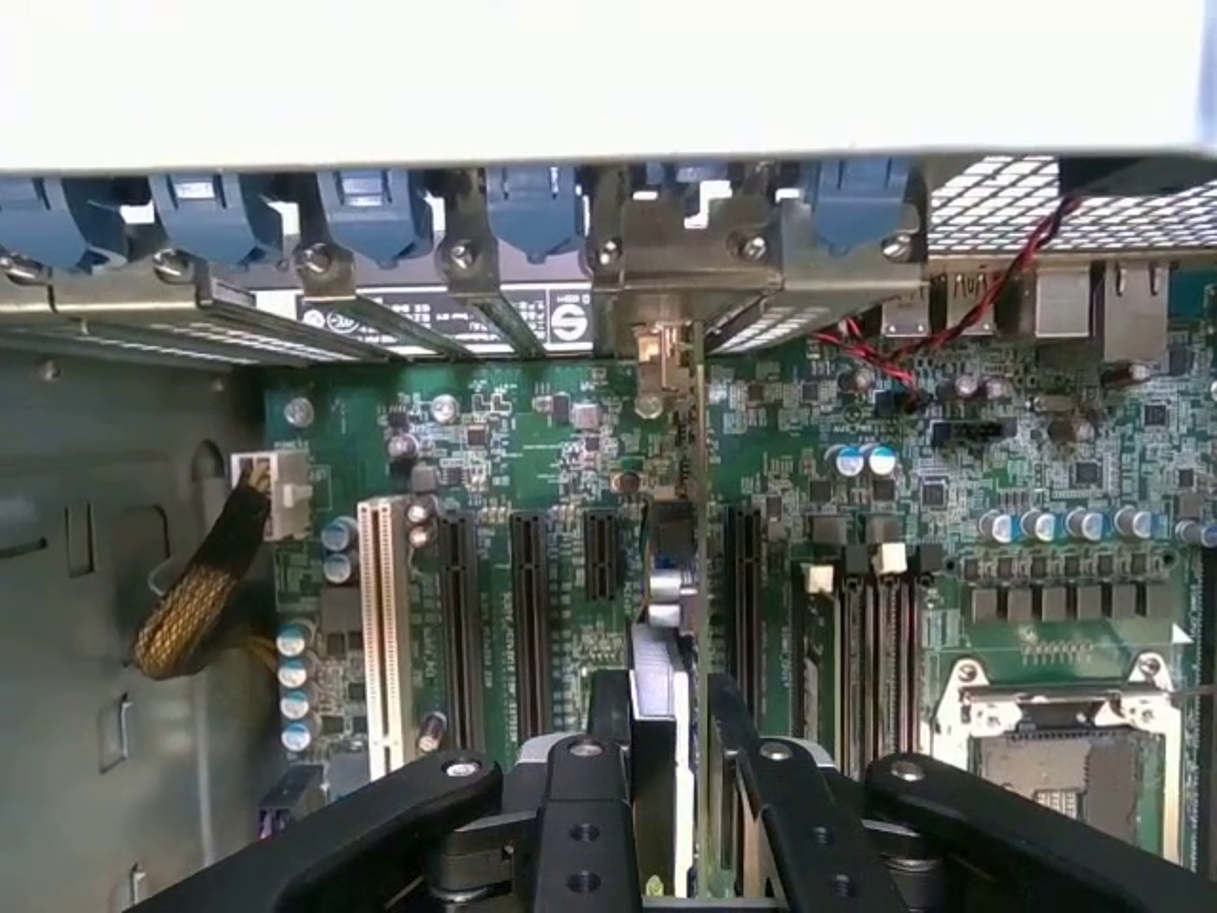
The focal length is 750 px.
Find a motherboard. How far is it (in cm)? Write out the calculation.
Position in the image: (957, 556)
Edge pixels: (276, 568), (1204, 568)
Size in pixels = 1204 - 276 = 928 px
Actual size ≈ 27.4 cm
Distance from the camera = focal length * actual size / size in pixels = 750 * 27.4 / 928 = 22.1 cm
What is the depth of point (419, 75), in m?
0.062
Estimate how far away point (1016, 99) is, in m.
0.064
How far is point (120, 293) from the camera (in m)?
0.104
